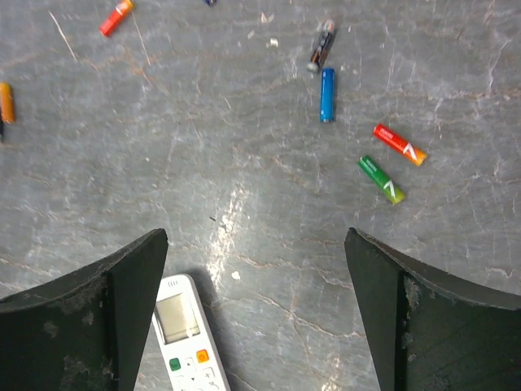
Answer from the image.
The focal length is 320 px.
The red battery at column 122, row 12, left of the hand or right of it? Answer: left
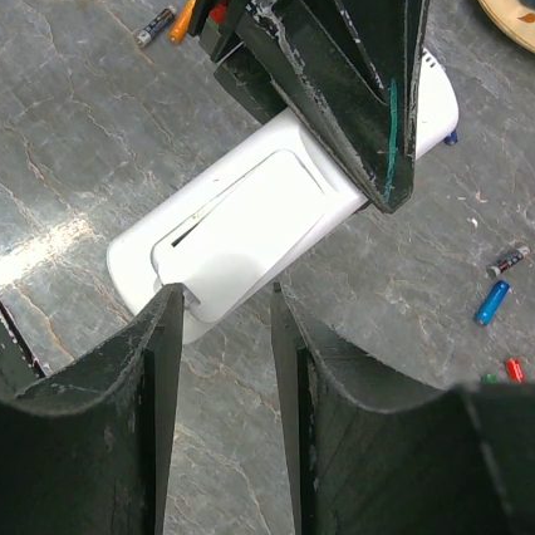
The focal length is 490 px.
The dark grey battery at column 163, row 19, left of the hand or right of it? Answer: left
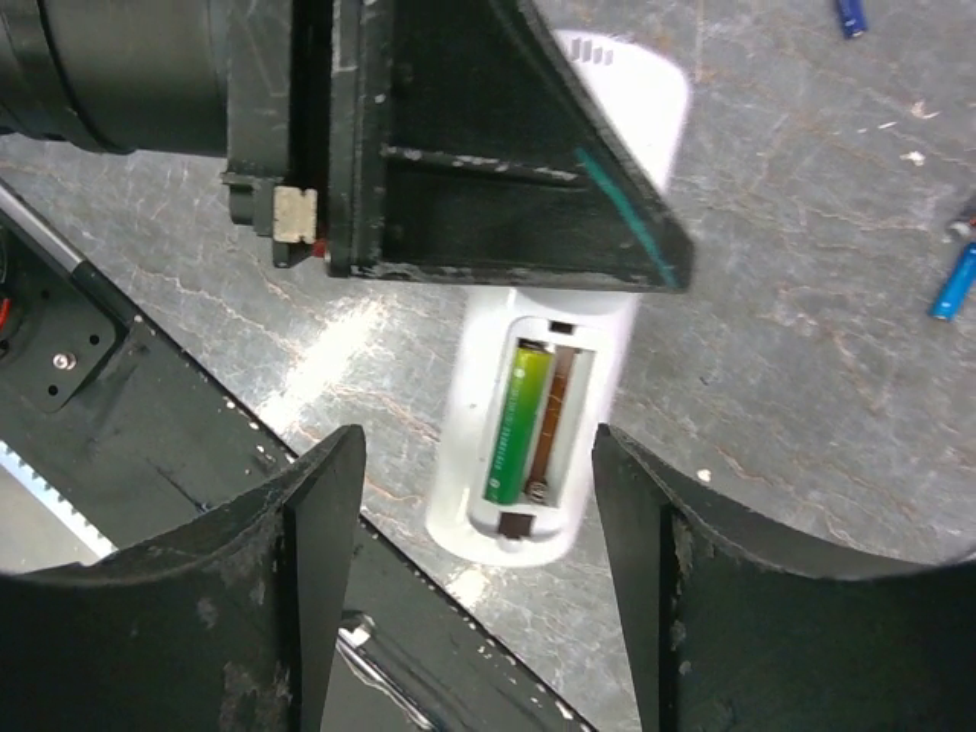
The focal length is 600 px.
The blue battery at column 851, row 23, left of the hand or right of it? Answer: right
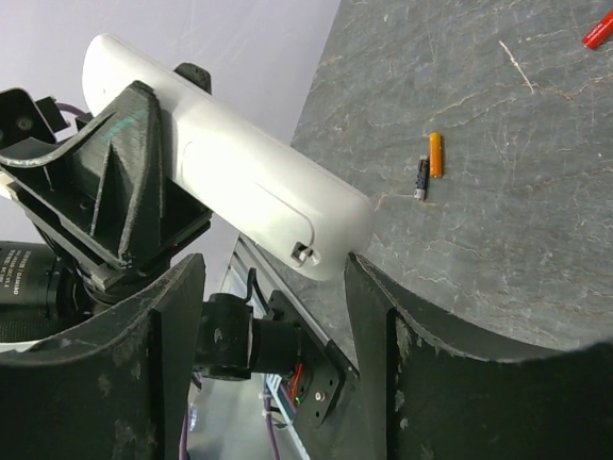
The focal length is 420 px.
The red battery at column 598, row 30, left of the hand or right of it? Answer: right
